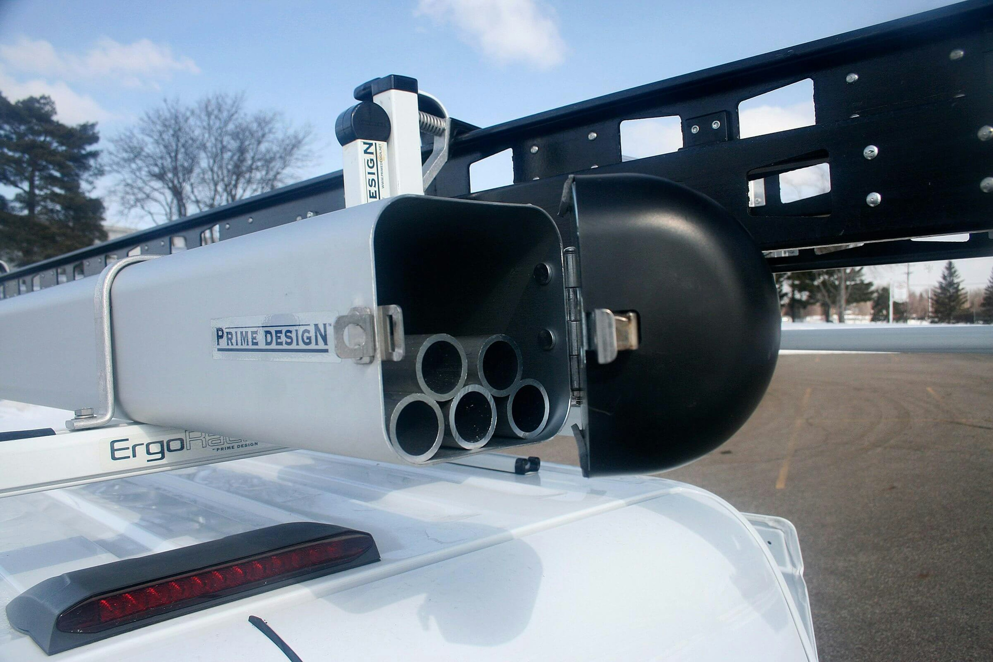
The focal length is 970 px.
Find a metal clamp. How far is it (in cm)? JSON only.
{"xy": [103, 348], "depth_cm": 80.8}
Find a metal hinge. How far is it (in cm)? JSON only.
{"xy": [574, 322], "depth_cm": 64.4}
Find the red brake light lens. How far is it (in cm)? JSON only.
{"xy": [211, 582], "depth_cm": 63.5}
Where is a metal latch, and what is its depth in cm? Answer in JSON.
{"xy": [369, 335], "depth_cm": 55.4}
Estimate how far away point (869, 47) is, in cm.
75.1
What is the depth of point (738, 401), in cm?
62.5
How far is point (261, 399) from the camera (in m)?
0.663
